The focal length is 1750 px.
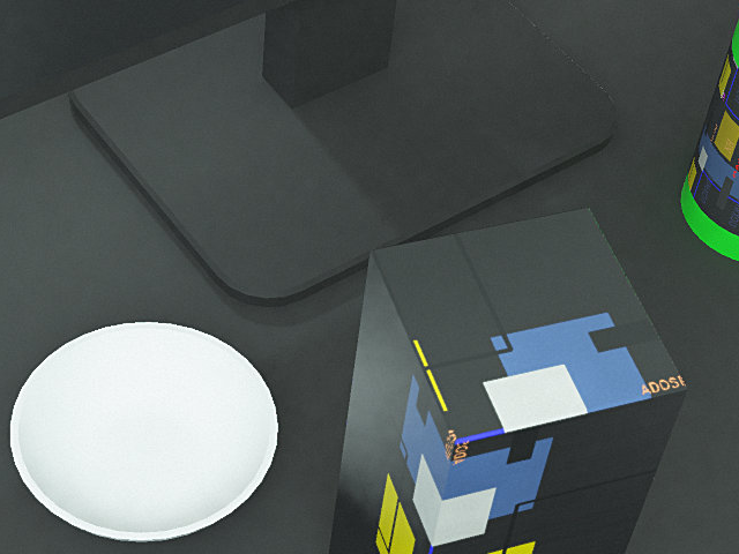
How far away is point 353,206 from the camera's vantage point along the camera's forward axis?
770 millimetres

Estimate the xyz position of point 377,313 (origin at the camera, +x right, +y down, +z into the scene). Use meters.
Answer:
(0.002, 0.011, 0.520)

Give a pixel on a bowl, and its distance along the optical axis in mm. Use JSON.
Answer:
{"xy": [143, 431], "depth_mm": 691}

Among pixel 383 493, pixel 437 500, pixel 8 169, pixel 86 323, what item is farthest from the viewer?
pixel 8 169

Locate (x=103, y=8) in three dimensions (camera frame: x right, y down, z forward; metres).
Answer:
(-0.102, -0.103, 0.669)

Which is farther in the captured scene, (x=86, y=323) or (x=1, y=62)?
(x=86, y=323)

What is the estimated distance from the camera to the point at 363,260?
0.752 meters

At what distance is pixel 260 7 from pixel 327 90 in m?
0.093

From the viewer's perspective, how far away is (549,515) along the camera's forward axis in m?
0.522

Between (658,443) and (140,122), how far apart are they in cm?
35.8

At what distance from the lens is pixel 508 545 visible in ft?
1.732

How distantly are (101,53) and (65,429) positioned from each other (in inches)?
5.81

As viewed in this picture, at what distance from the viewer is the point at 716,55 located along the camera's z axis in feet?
2.856

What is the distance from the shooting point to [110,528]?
0.651m

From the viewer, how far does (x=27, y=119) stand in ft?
2.623

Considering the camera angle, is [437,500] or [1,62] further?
[1,62]

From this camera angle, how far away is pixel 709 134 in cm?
75.9

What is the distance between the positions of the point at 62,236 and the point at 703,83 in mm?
323
